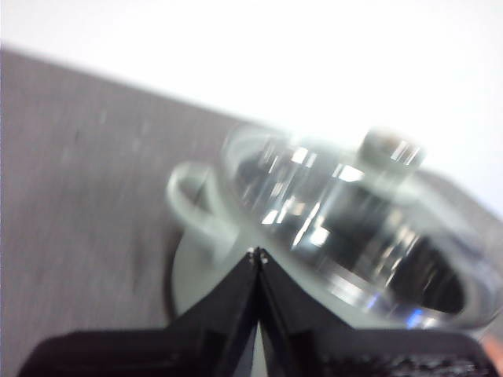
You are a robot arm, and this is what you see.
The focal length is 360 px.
### remaining TCP advance to the pot @ (x=197, y=275)? No need to be exact. Tell me briefly.
Close to 4 inches.

### From the wrist cam's point of view, where is the pot @ (x=197, y=275) relative to the gripper's aim, horizontally and vertically? No need to be exact. Answer in a sentence.
It needs 2 inches to the left and 3 inches down.

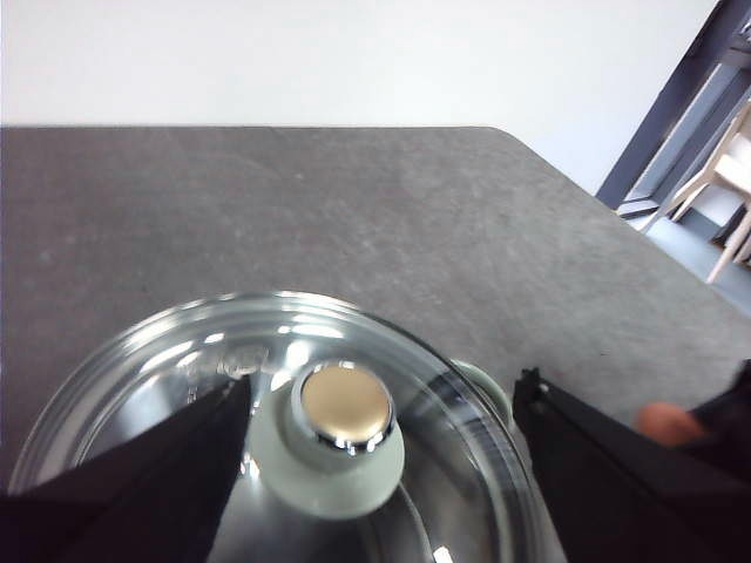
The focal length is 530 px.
### remaining TCP advance to the lid? No need to be exact. Tell me briefly.
Close to 6 inches.

### From the wrist cam's point of view, where is the knob relative to the gripper's aim, horizontally and vertically? No need to be exact. Answer in a sentence.
It needs 1 inch to the left and 2 inches down.

